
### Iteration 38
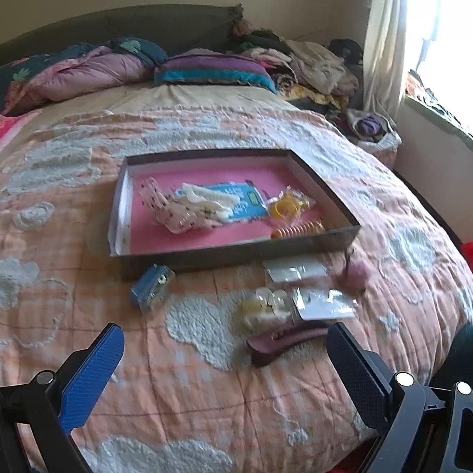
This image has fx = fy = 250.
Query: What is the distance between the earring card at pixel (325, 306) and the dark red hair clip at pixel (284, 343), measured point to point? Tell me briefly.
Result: roughly 0.069 metres

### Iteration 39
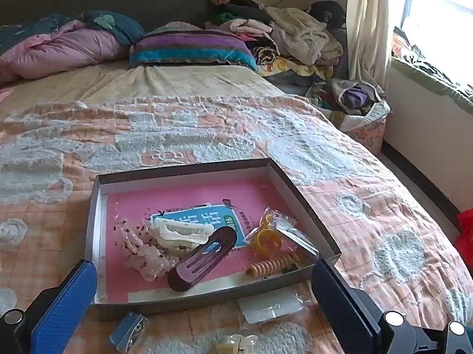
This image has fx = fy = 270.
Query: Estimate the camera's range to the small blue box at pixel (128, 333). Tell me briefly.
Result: 0.217 metres.
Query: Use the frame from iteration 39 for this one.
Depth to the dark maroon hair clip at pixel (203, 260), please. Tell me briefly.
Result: The camera is 0.307 metres from the dark maroon hair clip at pixel (203, 260).
